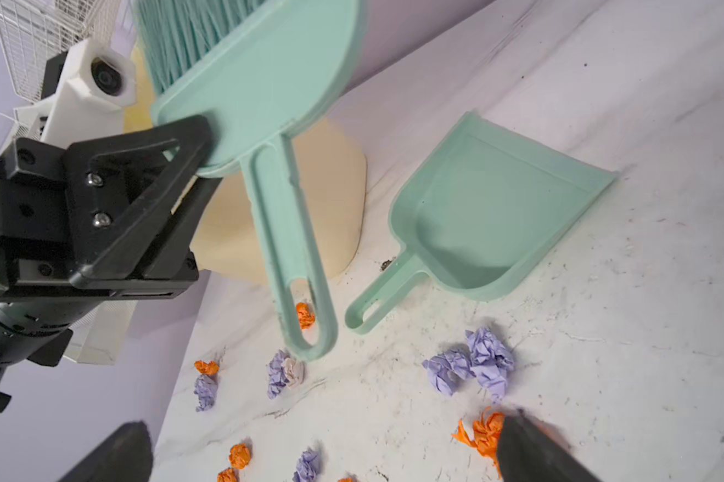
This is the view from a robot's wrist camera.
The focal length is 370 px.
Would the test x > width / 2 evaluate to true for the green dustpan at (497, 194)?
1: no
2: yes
2
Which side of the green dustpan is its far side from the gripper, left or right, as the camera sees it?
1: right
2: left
1
